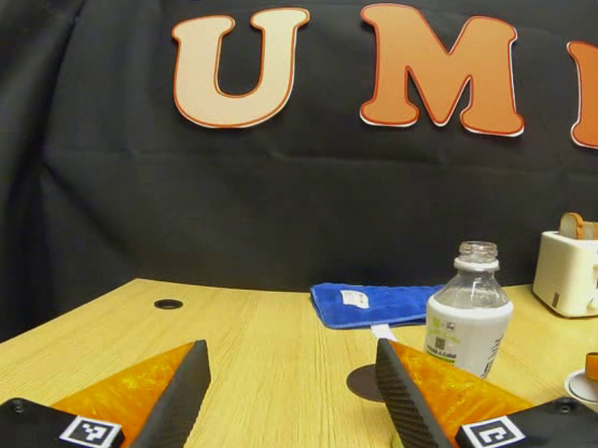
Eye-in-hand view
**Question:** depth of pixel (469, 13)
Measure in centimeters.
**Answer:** 56.4 cm or so.

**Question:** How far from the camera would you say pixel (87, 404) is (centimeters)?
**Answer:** It's about 8.2 cm away.

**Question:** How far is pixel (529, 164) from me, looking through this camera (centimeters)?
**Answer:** Depth: 61.9 cm.

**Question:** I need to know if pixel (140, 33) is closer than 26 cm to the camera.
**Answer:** No.

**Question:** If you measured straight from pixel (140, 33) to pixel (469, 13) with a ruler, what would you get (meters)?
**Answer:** Roughly 0.771 m in a straight line.

